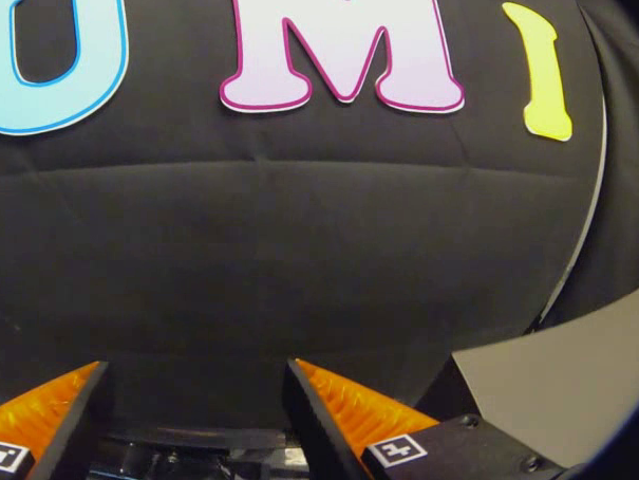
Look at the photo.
In terms of distance to the camera, which is greater: the surface at 313,376 or the surface at 276,245? The surface at 276,245 lies farther out.
Depth order question: does the surface at 249,28 come after the surface at 390,337 going away from the camera? Write 1 for yes and 0 for no. 0
is the surface at 153,94 closer than 600 mm to the camera
Write 1 for yes and 0 for no. 1
What is the depth value of the surface at 463,181? I'd say 504 mm.
Give the depth of the surface at 320,340 relative to the camera. Its depth is about 568 mm.
Estimate how far the surface at 320,340 lies from the surface at 463,181 in the physical scene. That's roughly 372 mm.
how far is it the surface at 390,337 to the surface at 276,245 roughly 300 mm
